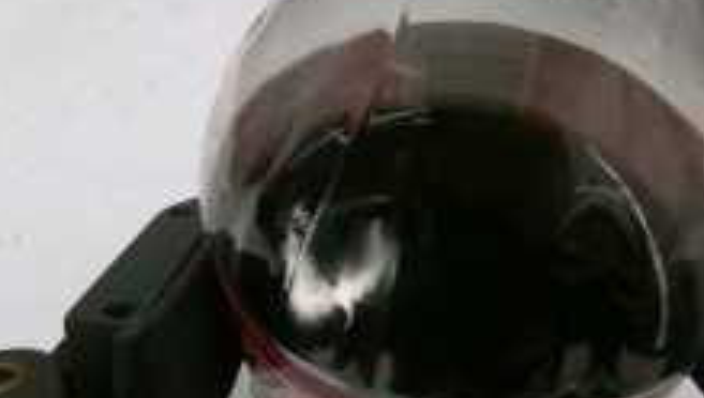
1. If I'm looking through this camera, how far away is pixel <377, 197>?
It's roughly 2.6 inches from the lens.
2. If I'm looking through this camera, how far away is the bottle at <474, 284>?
It's roughly 2.6 inches from the lens.
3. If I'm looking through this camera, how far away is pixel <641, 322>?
It's roughly 2.6 inches from the lens.
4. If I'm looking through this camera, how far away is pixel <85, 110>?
It's roughly 9.1 inches from the lens.
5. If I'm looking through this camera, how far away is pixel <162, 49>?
It's roughly 9.9 inches from the lens.
